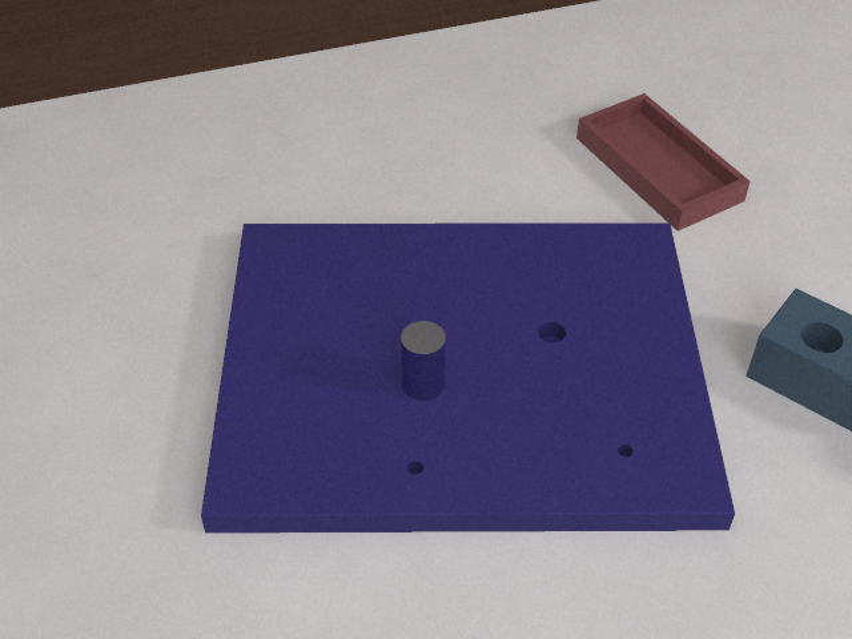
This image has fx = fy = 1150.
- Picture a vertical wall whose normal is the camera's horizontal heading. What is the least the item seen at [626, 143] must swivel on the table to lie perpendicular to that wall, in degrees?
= 31
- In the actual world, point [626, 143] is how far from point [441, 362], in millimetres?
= 215
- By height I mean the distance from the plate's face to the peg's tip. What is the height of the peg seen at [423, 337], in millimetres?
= 31
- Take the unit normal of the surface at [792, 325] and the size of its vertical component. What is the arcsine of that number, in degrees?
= 90
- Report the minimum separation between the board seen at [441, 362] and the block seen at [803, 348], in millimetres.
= 23
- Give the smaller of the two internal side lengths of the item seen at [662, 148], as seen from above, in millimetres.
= 38
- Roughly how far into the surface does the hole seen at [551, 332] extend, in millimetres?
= 10
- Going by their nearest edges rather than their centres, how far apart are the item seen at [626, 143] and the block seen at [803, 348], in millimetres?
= 79
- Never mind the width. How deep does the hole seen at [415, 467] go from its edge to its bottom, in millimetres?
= 7
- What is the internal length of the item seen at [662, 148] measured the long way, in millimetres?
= 81
